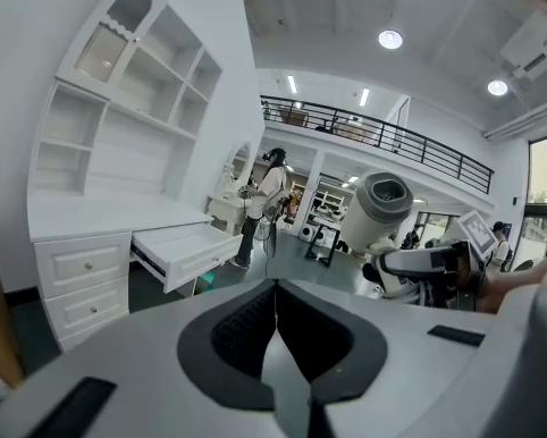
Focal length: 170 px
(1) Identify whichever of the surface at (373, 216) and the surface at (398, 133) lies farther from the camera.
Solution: The surface at (398, 133).
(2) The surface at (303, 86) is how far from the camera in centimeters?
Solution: 485.1cm.
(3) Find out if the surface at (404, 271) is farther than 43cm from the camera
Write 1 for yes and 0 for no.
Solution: 0
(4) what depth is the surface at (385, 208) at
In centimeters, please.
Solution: 17.9cm.
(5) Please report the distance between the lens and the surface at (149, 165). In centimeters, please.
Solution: 110.1cm.
